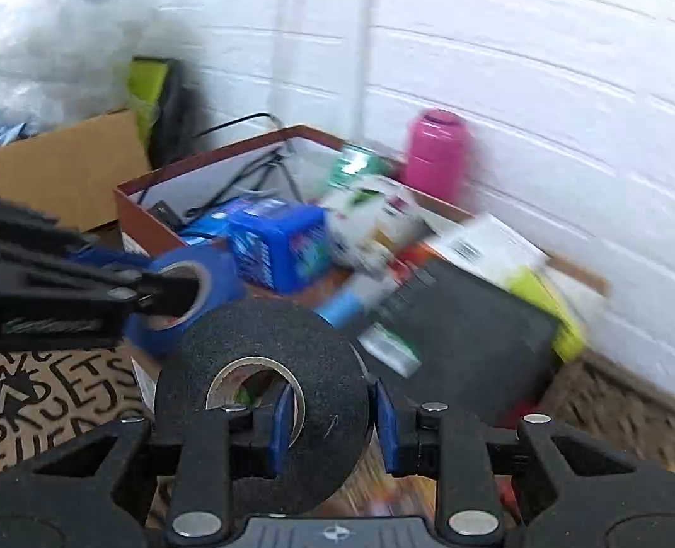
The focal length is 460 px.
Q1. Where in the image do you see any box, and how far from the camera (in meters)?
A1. (135, 206), 0.433m

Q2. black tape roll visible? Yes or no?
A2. Yes

